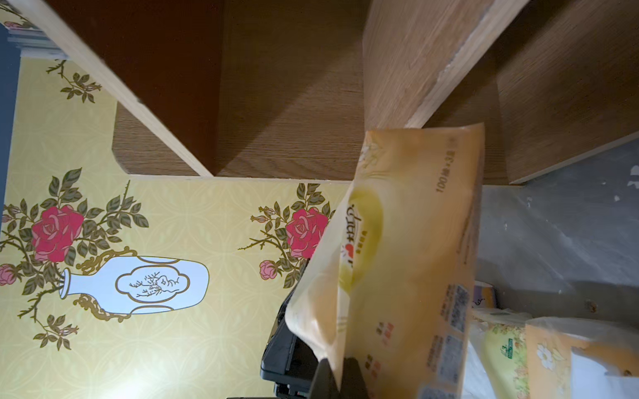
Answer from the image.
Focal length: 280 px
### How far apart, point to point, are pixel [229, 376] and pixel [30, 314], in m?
0.458 m

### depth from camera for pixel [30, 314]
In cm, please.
64.7 cm

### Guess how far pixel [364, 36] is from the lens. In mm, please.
288 mm

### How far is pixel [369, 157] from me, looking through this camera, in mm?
109 mm

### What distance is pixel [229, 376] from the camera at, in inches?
26.7 in

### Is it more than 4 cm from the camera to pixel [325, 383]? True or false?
true

